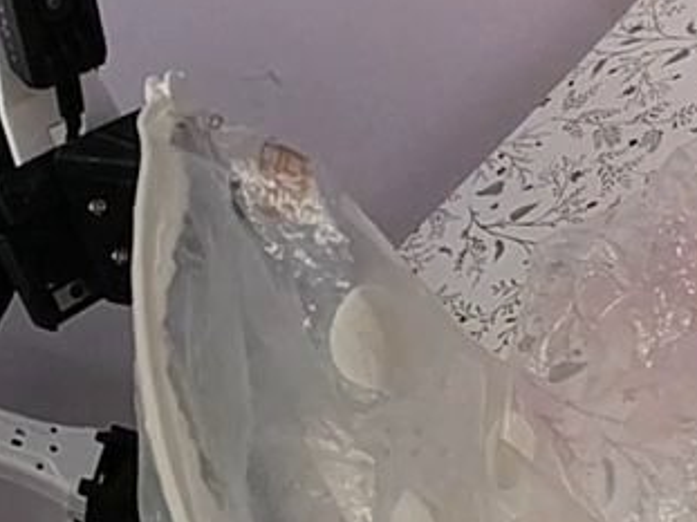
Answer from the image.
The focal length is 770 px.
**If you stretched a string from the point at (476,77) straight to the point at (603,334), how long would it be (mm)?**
381mm

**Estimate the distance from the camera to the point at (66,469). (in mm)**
530mm

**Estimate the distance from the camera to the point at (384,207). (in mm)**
827mm

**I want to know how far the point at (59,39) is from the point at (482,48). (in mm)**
622mm

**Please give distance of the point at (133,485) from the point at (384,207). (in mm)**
417mm

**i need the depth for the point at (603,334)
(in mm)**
538mm

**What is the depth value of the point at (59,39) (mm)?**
265mm

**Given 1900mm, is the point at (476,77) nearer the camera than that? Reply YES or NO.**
YES

